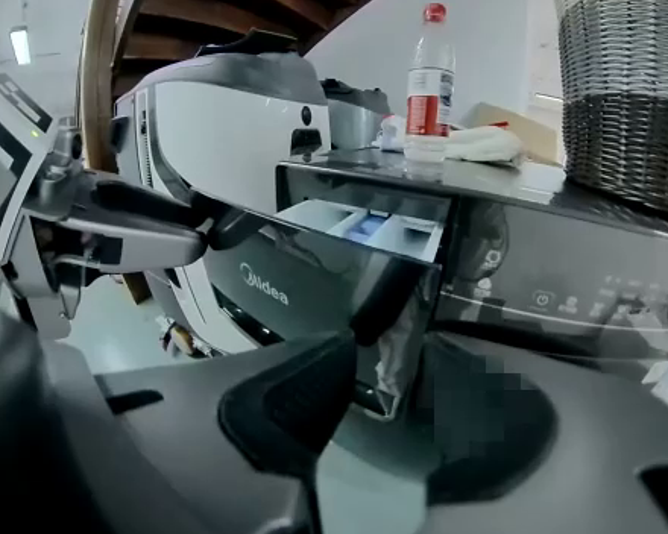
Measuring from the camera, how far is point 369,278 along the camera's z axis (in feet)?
0.35

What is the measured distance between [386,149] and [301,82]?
36.6cm

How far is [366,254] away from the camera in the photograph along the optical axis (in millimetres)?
103

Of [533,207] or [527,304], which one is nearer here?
[533,207]

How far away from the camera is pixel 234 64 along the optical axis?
37.6 cm

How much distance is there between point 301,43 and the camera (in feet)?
4.06

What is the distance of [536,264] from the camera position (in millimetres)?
134

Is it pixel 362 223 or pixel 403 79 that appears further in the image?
pixel 403 79

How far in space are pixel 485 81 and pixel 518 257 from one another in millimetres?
1572

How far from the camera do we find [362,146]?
1.04 m

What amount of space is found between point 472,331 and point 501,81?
5.361ft

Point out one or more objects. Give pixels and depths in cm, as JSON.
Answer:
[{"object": "washing machine", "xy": [597, 279], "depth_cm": 11.0}]

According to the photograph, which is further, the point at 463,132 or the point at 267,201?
the point at 267,201

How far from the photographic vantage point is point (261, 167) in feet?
1.63

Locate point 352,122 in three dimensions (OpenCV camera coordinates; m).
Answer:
(0.067, -0.697, 0.969)

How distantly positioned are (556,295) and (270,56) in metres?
0.69

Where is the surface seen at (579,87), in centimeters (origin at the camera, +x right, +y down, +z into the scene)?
(33.7, -24.5, 13.9)

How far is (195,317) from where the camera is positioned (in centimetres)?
71.5
